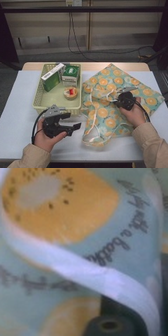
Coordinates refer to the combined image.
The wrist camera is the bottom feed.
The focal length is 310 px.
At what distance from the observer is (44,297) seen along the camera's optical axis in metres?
0.111

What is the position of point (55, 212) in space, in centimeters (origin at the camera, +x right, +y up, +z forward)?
(-0.8, 1.2, 9.2)

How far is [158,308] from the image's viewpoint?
0.265 feet

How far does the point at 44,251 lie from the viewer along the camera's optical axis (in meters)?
0.086

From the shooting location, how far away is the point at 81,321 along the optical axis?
3.68 inches

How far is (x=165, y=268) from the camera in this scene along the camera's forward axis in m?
0.090

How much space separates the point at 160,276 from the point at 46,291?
0.043 m

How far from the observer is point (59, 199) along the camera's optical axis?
0.093m

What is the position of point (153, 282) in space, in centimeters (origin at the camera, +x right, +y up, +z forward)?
(2.0, -0.9, 8.6)

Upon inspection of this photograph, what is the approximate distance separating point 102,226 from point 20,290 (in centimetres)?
4.3

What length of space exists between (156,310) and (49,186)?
0.156ft

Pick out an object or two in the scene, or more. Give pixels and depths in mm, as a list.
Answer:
- white strap (65, 263): 84 mm

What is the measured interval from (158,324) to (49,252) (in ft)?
0.116

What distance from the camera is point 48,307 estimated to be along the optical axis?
109mm

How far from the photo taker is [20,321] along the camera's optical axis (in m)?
0.108
